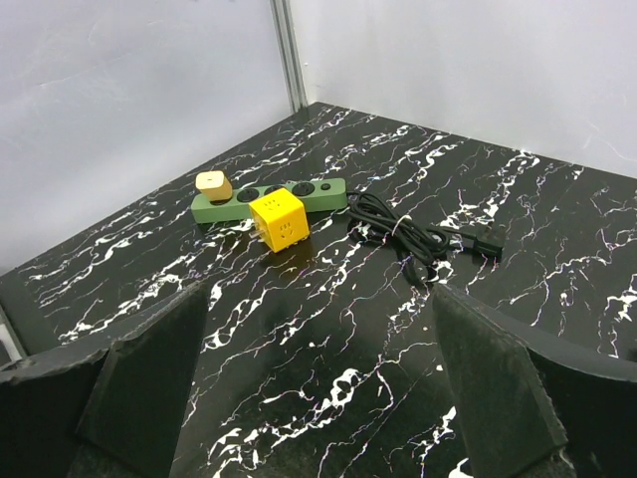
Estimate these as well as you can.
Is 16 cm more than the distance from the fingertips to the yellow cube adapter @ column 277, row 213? No
